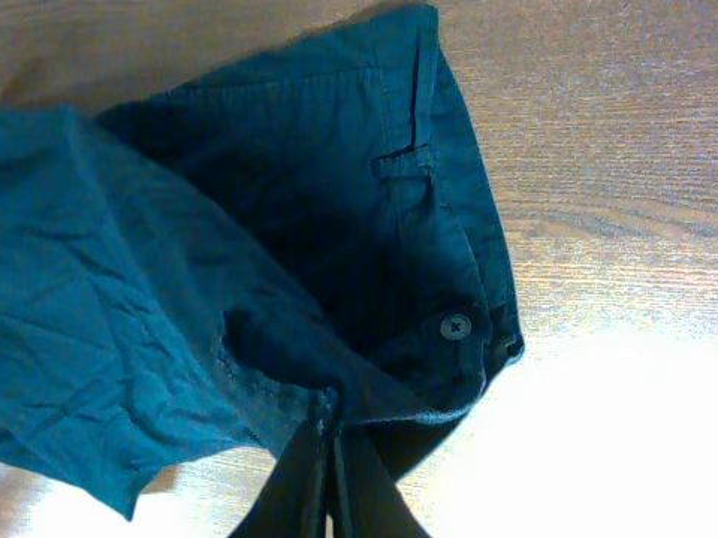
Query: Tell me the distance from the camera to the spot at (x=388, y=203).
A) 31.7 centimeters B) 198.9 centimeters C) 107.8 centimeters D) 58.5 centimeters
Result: A
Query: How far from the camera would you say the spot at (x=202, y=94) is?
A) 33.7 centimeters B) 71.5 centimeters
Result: A
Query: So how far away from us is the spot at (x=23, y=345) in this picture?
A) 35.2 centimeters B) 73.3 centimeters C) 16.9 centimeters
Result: A
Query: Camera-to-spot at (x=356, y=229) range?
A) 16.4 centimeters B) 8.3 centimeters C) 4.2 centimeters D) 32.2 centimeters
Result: D
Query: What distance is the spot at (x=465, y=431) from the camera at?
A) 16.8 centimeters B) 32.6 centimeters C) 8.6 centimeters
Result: B
